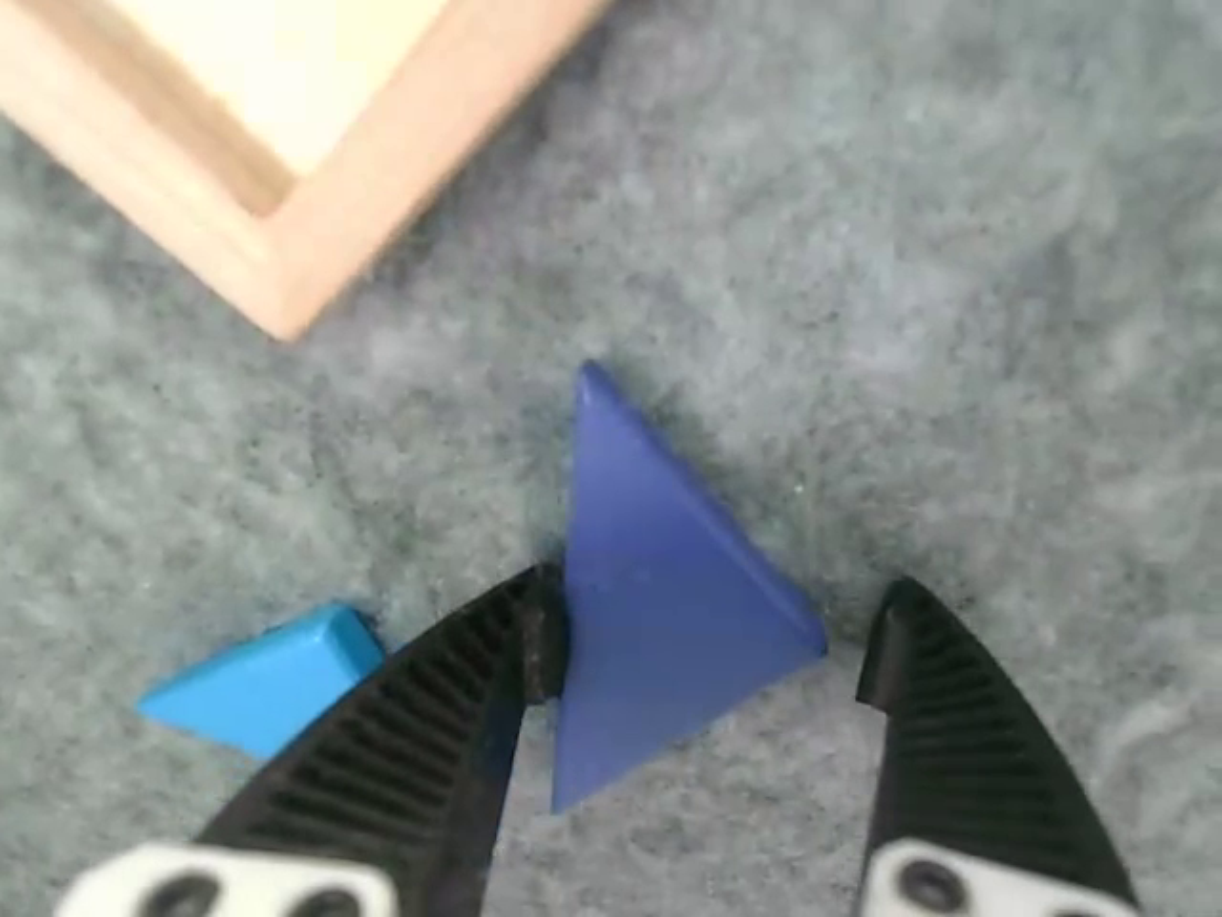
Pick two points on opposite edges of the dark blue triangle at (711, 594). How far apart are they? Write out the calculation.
Actual size ≈ 3.4 cm
Edges: (565, 587), (809, 599)
Apparent size = √((809 − 565)² + (599 − 587)²) = 244 px
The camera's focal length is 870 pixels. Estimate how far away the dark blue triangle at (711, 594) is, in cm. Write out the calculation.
Distance from the camera = focal length × actual size / apparent size = 870 × 3.4 / 244 = 12.1 cm
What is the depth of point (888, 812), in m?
0.084
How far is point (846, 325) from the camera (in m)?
0.105
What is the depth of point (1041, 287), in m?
0.102
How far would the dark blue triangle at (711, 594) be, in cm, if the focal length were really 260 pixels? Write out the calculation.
Distance from the camera = focal length × actual size / apparent size = 260 × 3.4 / 244 = 3.6 cm
